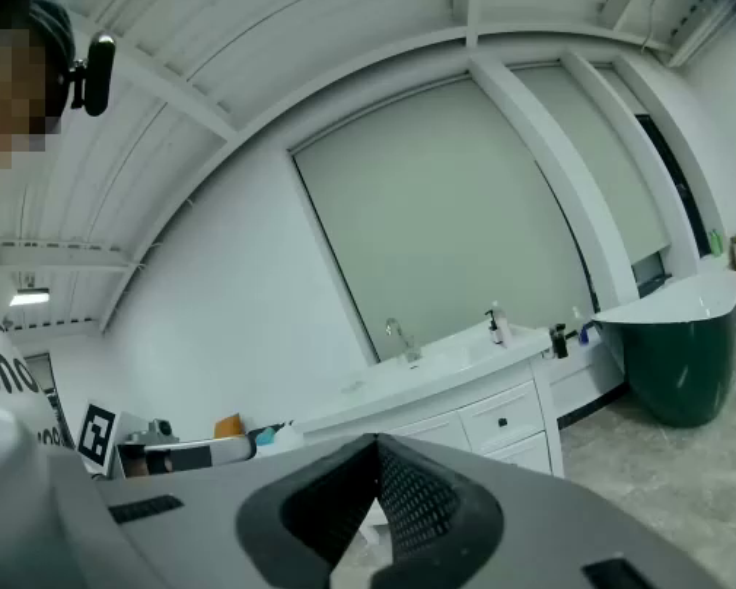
Q: Tell me the distance from the viewpoint to the spot at x=558, y=311. Round it.
A: 111cm
Q: Find the distance between the spot at x=353, y=411 and the camera. Round it.
A: 71cm
Q: How far off is the spot at x=184, y=365 from the spot at x=341, y=404? Round it.
A: 176cm
Q: What's the depth to the spot at x=341, y=404? Round it.
A: 82cm
Q: With the spot at x=480, y=142 as zero, what's the depth of the spot at x=184, y=365? Round it.
A: 33cm
Q: From where this photo was taken, how far away is the spot at x=566, y=443? Round it.
A: 76cm
